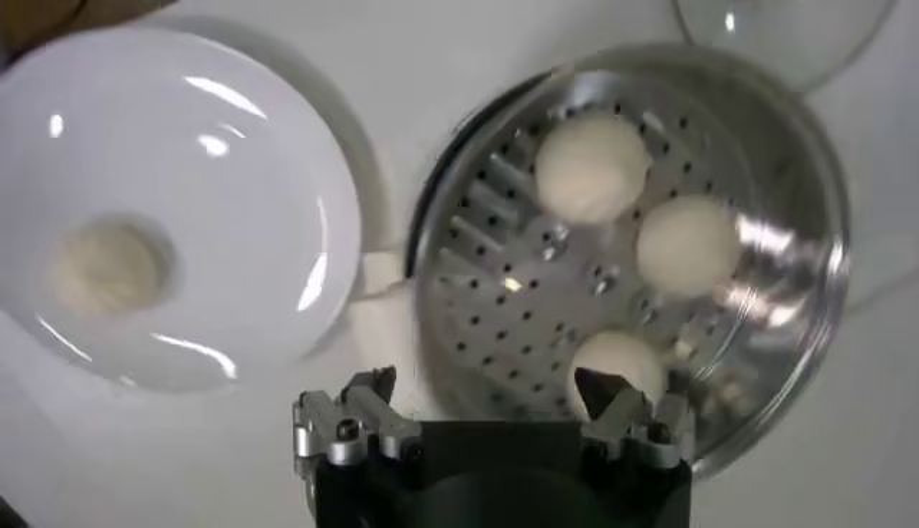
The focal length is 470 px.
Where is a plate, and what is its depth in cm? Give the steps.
Pixel: (161, 137)
Endpoints: (180, 33), (180, 390)
Span in pixels = 390 - 33 = 357 px
True span ~ 32.3 cm
Distance from the camera = focal length * true span / span in pixels = 470 * 32.3 / 357 = 42.5 cm
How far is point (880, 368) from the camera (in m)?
0.620
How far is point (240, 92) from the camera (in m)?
0.399
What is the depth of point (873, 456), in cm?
64.5
